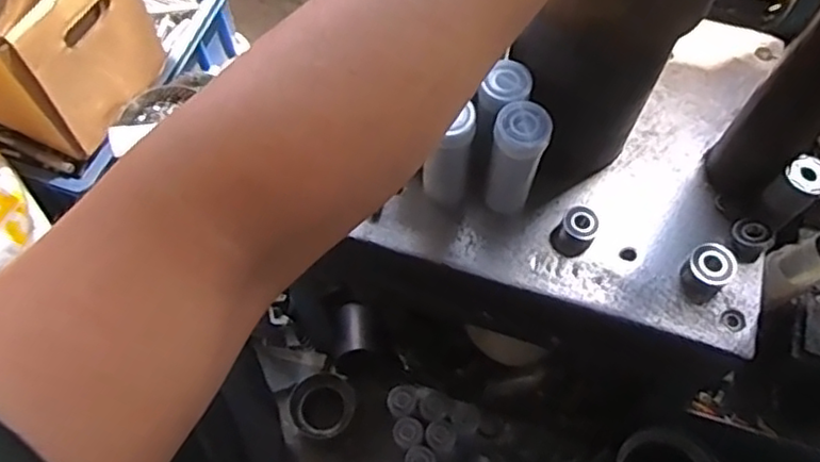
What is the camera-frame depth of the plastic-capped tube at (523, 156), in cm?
57.8
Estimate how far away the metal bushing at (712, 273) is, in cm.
58.0
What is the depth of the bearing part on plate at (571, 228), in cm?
60.4
